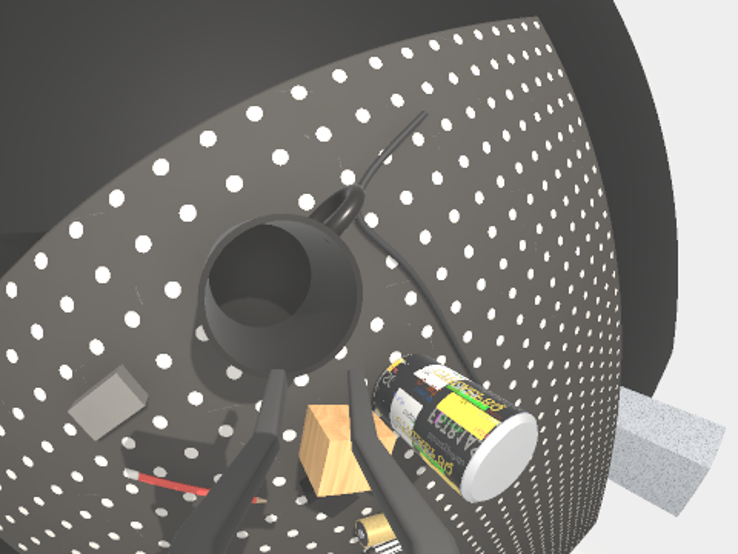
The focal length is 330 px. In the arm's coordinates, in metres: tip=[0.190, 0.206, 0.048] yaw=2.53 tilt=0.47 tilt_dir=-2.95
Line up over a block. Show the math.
Block: pixel (334, 450)
Where the gripper would land: (266, 307)
Error right in the picture ≈ 0.029 m
Error up in the picture ≈ -0.091 m
Picture right, in the arm's axes = (cos(yaw), sin(yaw)) = (cos(2.53), sin(2.53)) = (-0.819, 0.574)
Picture up, in the arm's axes = (-sin(yaw), cos(yaw)) = (-0.574, -0.819)
Move = error right · picture right + error up · picture up = 0.029 · (-0.819, 0.574) + (-0.091) · (-0.574, -0.819) = (0.028, 0.091) m
New position = tip + move = (0.190, 0.206) + (0.028, 0.091) = (0.218, 0.297) m
Distance to move = √(0.028² + 0.091²) = 0.095 m
Already lined up (within 0.02 m)? 0.095 ≥ 0.02, so no
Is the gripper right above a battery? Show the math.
Battery: pixel (374, 530)
Where the gripper would land: (266, 307)
Error right in the picture ≈ 0.078 m
Error up in the picture ≈ -0.233 m
Picture right, in the arm's axes = (cos(yaw), sin(yaw)) = (cos(2.53), sin(2.53)) = (-0.819, 0.574)
Picture up, in the arm's axes = (-sin(yaw), cos(yaw)) = (-0.574, -0.819)
Move = error right · picture right + error up · picture up = 0.078 · (-0.819, 0.574) + (-0.233) · (-0.574, -0.819) = (0.070, 0.236) m
New position = tip + move = (0.190, 0.206) + (0.070, 0.236) = (0.260, 0.442) m
Distance to move = √(0.070² + 0.236²) = 0.246 m
Lined up (within 0.02 m)? 0.246 ≥ 0.02, so no
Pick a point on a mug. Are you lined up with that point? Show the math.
Mug: pixel (283, 288)
Where the gripper would land: (266, 307)
Error right in the picture ≈ 0.012 m
Error up in the picture ≈ 0.011 m
Picture right, in the arm's axes = (cos(yaw), sin(yaw)) = (cos(2.53), sin(2.53)) = (-0.819, 0.574)
Picture up, in the arm's axes = (-sin(yaw), cos(yaw)) = (-0.574, -0.819)
Move = error right · picture right + error up · picture up = 0.012 · (-0.819, 0.574) + 0.011 · (-0.574, -0.819) = (-0.016, -0.002) m
New position = tip + move = (0.190, 0.206) + (-0.016, -0.002) = (0.174, 0.204) m
Distance to move = √((-0.016)² + (-0.002)²) = 0.016 m
Lined up (within 0.02 m)? 0.016 < 0.02, so yes
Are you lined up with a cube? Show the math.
Cube: pixel (326, 502)
Where the gripper would land: (266, 307)
Error right in the picture ≈ 0.029 m
Error up in the picture ≈ -0.163 m
Picture right, in the arm's axes = (cos(yaw), sin(yaw)) = (cos(2.53), sin(2.53)) = (-0.819, 0.574)
Picture up, in the arm's axes = (-sin(yaw), cos(yaw)) = (-0.574, -0.819)
Move = error right · picture right + error up · picture up = 0.029 · (-0.819, 0.574) + (-0.163) · (-0.574, -0.819) = (0.070, 0.150) m
New position = tip + move = (0.190, 0.206) + (0.070, 0.150) = (0.260, 0.356) m
Distance to move = √(0.070² + 0.150²) = 0.166 m
Lined up (within 0.02 m)? 0.166 ≥ 0.02, so no
